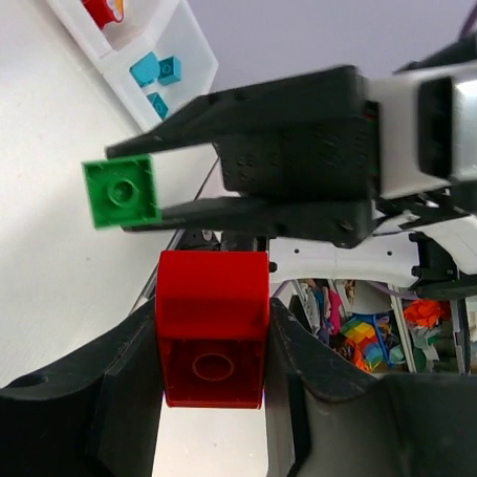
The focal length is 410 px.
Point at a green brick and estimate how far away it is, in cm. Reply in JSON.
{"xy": [122, 189], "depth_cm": 19.2}
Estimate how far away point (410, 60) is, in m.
0.614
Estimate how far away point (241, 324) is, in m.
0.113
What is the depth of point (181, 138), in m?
0.194
